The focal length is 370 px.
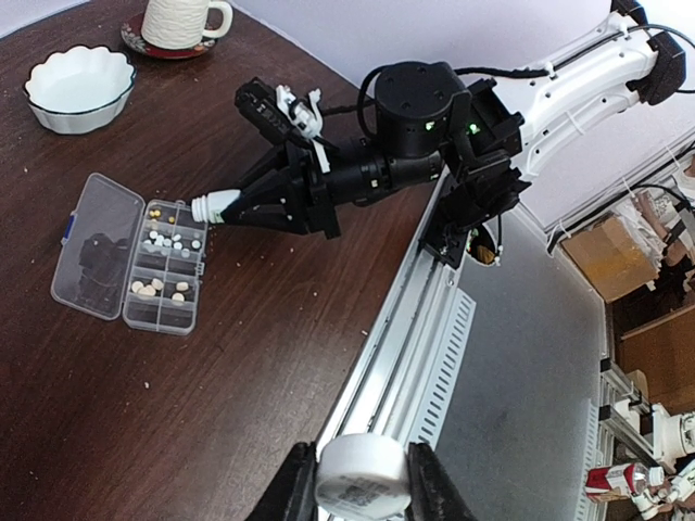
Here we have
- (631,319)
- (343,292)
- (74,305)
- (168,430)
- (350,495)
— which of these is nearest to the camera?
(350,495)

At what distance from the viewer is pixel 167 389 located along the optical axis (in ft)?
0.888

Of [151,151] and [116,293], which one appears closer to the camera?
[116,293]

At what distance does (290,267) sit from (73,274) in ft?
0.719

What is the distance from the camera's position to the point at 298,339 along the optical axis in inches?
13.91

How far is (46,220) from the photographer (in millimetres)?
265

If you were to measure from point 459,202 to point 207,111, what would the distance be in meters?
0.376

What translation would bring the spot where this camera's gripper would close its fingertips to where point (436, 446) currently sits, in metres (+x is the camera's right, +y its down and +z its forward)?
(0.086, 0.143, 0.277)

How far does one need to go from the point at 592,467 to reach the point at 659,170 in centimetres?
55.3

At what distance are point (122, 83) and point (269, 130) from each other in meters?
0.262

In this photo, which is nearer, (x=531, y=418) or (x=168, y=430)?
(x=168, y=430)

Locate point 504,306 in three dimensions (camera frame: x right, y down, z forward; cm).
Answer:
(22.8, 5.5, 53.8)

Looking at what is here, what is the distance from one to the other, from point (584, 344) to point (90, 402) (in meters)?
0.781

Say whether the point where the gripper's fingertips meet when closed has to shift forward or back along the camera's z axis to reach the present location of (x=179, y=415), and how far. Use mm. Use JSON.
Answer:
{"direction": "forward", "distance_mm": 173}

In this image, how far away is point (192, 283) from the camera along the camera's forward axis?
0.314m

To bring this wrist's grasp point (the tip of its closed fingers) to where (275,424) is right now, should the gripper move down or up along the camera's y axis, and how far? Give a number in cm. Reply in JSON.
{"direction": "down", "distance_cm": 8.5}

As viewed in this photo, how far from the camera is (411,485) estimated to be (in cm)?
8.0

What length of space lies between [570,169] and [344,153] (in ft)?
1.798

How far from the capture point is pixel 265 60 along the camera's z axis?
0.531 meters

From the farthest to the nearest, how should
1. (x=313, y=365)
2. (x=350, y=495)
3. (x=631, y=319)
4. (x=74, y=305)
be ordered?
(x=631, y=319) > (x=313, y=365) > (x=74, y=305) > (x=350, y=495)

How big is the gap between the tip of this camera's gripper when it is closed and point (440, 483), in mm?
29

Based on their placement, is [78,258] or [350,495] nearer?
[350,495]

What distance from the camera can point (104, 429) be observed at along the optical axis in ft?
0.747

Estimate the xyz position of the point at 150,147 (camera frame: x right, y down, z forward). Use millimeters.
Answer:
(-239, -143, 358)

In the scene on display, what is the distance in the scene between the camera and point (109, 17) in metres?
0.406

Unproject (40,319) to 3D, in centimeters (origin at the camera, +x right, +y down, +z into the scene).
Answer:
(-27.4, 4.2, 23.2)

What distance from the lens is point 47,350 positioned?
22.6 centimetres
